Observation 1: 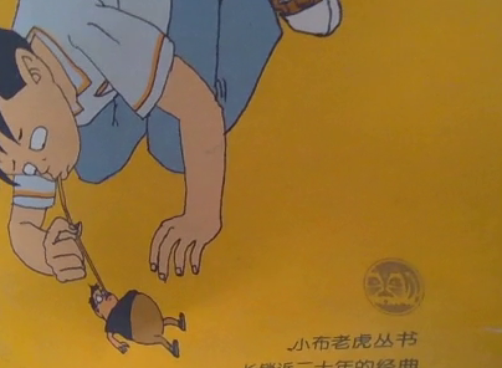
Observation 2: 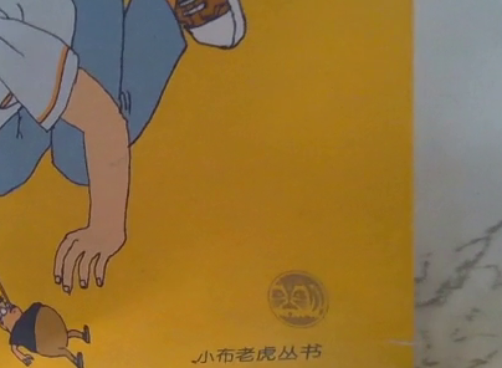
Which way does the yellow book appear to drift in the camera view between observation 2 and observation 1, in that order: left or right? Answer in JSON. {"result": "right"}
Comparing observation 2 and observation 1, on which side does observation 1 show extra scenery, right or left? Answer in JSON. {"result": "left"}
